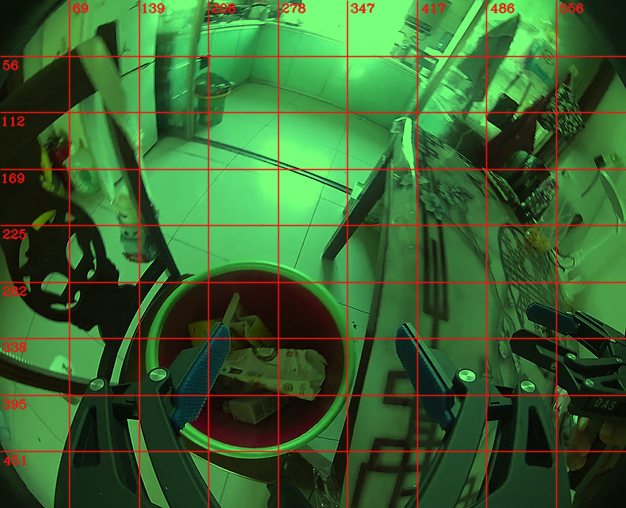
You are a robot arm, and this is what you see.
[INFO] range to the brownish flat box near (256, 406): 33.1 cm
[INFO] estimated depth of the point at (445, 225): 35.3 cm
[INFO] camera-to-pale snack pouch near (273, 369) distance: 32.2 cm
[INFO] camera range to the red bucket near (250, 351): 33.5 cm
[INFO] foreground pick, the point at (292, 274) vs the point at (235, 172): The point at (292, 274)
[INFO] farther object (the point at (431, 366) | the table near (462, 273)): The table near (462, 273)
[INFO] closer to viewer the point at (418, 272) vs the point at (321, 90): The point at (418, 272)
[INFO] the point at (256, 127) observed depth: 158.0 cm
